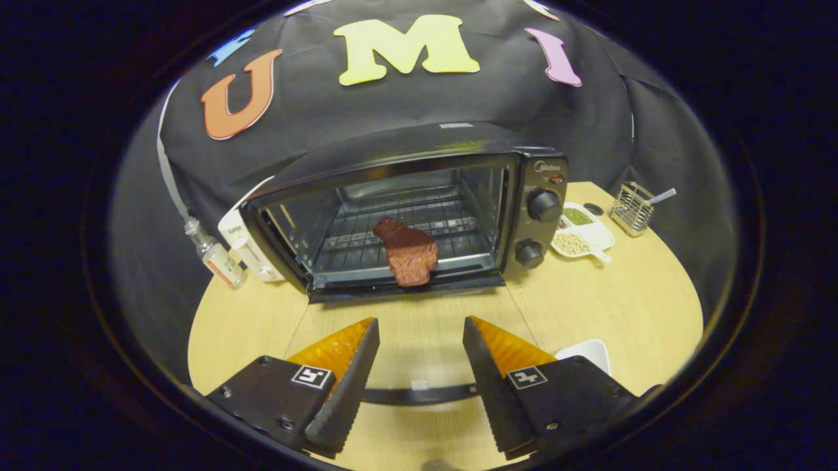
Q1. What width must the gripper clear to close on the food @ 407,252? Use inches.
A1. Around 2.3 in

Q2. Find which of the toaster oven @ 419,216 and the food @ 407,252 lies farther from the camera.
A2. The toaster oven

